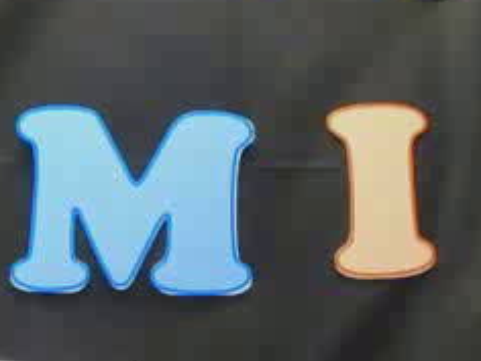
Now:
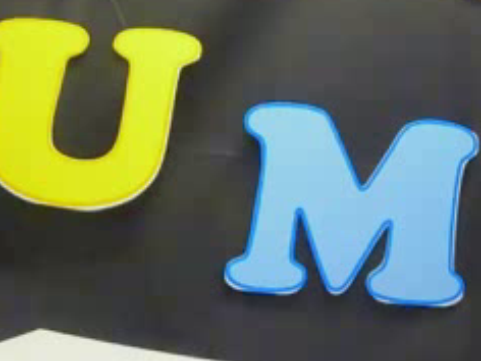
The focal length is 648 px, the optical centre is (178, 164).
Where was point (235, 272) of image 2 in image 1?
[20, 274]
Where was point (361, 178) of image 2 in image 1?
[135, 174]
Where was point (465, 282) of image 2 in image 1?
[252, 269]
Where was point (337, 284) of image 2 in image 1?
[120, 279]
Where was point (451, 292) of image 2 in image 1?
[238, 280]
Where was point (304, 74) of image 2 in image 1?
[75, 76]
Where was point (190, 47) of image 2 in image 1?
out of view
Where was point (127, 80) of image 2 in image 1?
out of view
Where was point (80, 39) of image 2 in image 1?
out of view
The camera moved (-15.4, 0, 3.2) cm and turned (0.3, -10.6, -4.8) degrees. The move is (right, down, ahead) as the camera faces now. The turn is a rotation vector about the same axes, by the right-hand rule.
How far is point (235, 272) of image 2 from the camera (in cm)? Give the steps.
Match in image 1: (20, 274)
Lens distortion: too large to triangulate
Depth by eye ≈ 89.8 cm
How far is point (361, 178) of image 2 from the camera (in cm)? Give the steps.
Match in image 1: (135, 174)
Lens distortion: too large to triangulate
Depth by eye ≈ 90.3 cm
